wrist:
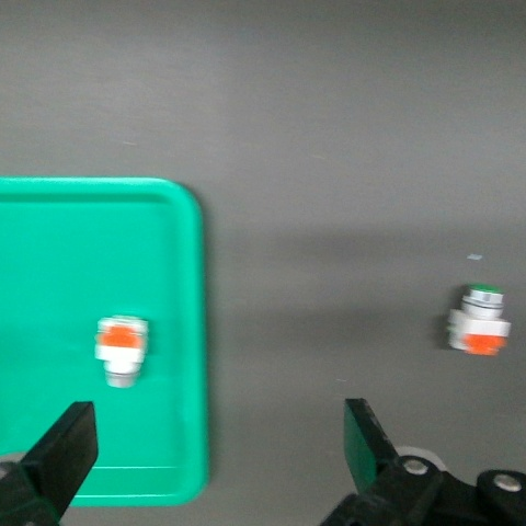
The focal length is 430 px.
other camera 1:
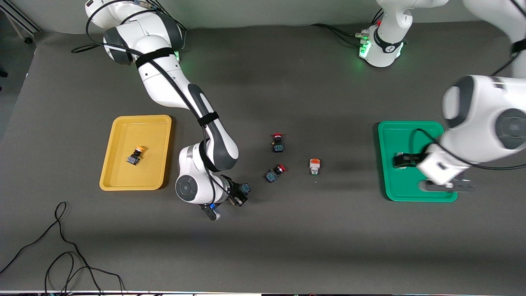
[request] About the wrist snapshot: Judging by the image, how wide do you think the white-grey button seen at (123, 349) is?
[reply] 45 mm.
